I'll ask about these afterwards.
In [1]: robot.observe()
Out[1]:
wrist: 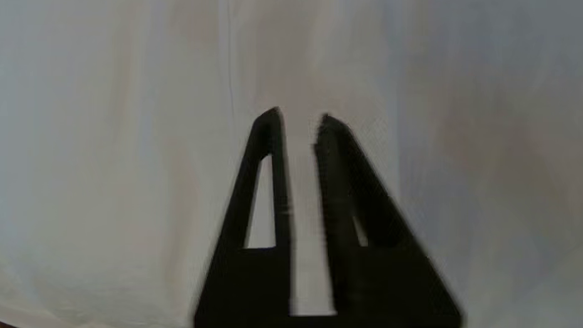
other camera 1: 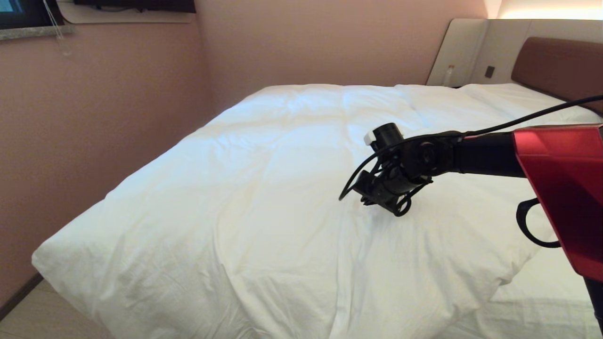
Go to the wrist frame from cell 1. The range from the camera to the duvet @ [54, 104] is 20.3 cm.
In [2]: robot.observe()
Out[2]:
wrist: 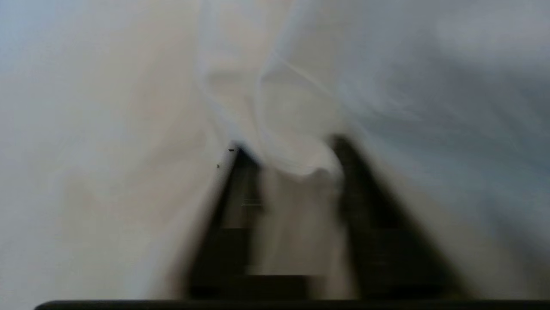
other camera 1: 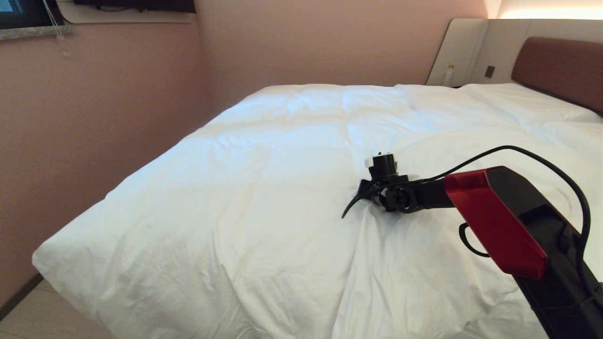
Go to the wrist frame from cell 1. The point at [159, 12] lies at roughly 16.7 cm from the camera.
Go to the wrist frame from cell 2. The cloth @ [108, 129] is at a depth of 13.1 cm.
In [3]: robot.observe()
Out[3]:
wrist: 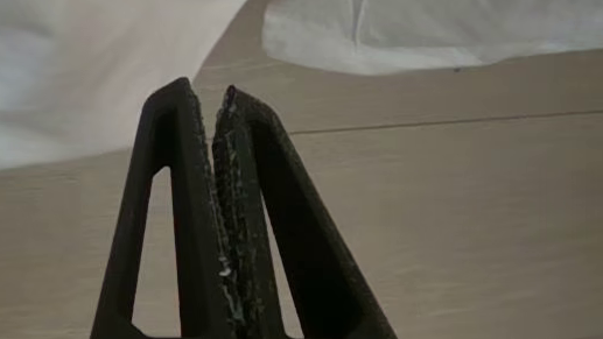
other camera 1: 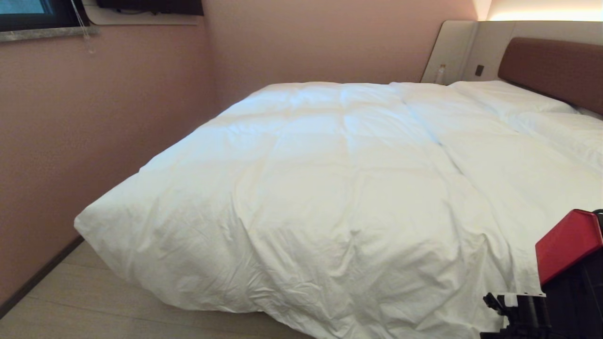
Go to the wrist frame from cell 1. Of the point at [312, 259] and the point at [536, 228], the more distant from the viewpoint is the point at [312, 259].
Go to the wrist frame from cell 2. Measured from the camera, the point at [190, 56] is 13.6 cm away.
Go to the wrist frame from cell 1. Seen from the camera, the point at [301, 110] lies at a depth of 15.9 cm.
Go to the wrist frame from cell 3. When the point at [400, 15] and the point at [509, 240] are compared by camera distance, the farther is the point at [509, 240].
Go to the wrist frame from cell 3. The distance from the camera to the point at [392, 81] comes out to 60.3 cm.
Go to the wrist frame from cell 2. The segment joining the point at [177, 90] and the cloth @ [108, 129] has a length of 3.8 cm.
